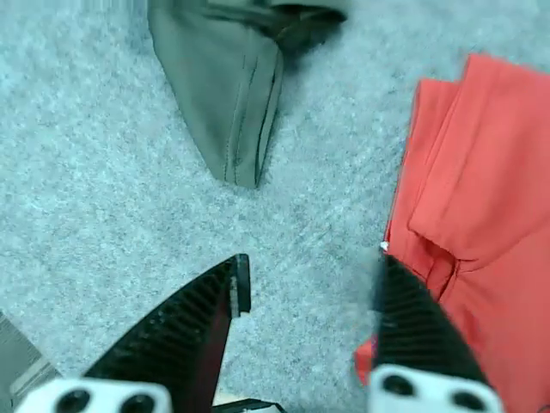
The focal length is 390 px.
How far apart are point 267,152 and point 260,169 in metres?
0.012

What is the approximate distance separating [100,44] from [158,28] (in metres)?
0.039

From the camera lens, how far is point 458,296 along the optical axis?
220 mm

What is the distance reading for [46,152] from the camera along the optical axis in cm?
23.4

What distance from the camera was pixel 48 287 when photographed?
24.0cm

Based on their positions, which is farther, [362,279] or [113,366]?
[362,279]

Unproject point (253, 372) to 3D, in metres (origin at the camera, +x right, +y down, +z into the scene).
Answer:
(-0.007, 0.104, 0.239)

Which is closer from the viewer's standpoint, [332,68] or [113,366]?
[113,366]

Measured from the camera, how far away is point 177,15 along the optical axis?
0.217 meters

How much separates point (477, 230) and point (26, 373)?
0.278 metres

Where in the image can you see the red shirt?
(481, 216)

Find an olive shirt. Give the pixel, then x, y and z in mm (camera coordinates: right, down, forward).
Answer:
(233, 95), at (-17, -57, 213)

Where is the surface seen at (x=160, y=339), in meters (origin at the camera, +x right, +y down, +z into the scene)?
(-0.024, 0.032, 0.091)

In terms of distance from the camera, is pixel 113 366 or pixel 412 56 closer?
pixel 113 366

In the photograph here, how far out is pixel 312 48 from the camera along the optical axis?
0.223 meters

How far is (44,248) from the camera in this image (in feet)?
0.782

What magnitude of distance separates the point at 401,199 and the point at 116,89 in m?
0.177

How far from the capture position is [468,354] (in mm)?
86

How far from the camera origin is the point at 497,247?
21.3 centimetres
